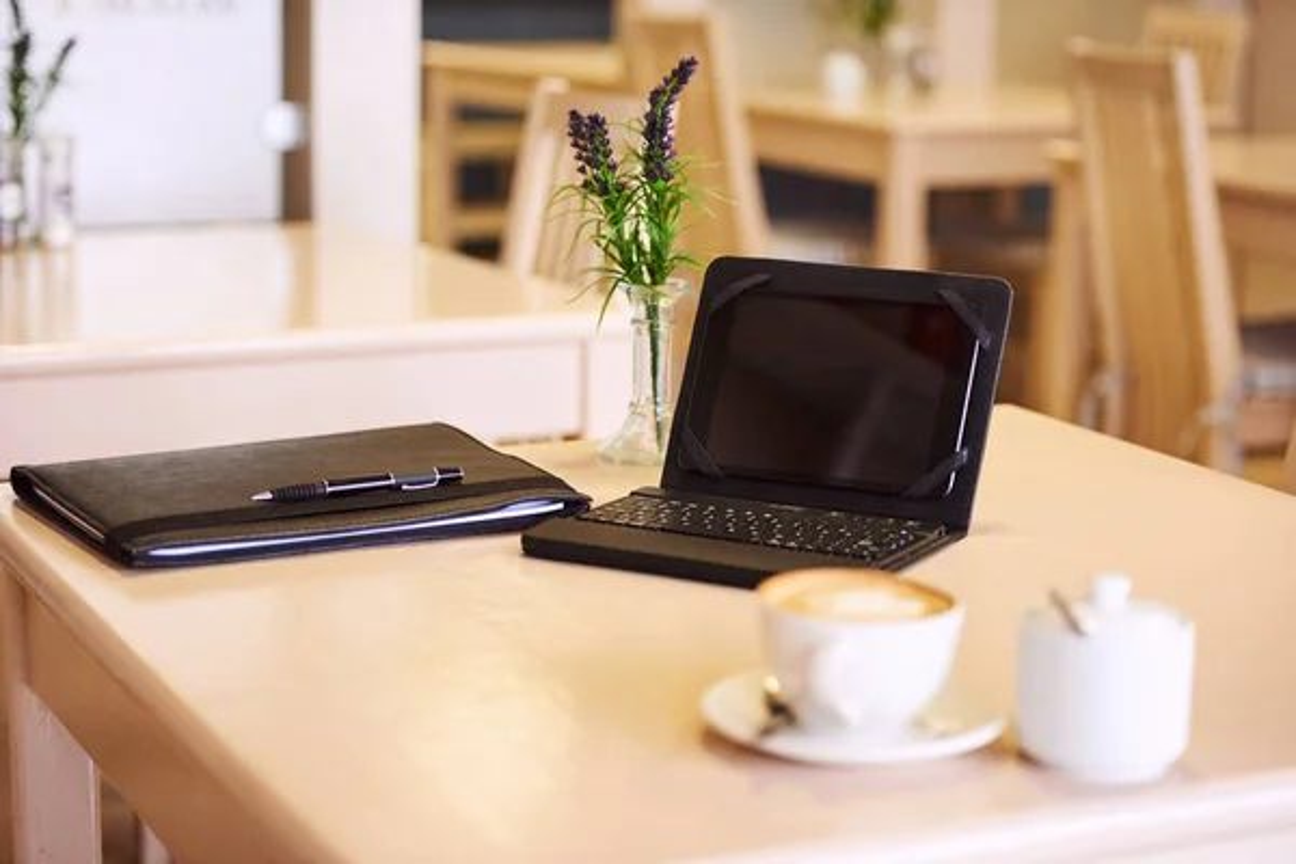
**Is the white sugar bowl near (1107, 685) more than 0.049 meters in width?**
yes

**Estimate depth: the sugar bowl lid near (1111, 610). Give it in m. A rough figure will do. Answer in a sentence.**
The sugar bowl lid near (1111, 610) sits about 1.7 meters away.

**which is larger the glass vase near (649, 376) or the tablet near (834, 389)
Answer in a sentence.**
The tablet is bigger in reality.

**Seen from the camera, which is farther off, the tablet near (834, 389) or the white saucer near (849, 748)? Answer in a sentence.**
The tablet is further.

